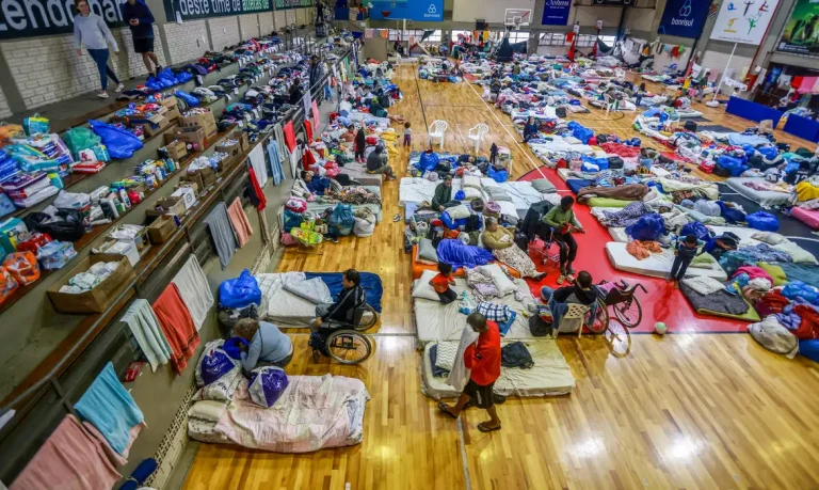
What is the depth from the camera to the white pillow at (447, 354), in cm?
510.9
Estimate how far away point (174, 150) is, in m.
5.19
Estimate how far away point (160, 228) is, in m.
4.06
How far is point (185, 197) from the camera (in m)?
4.65
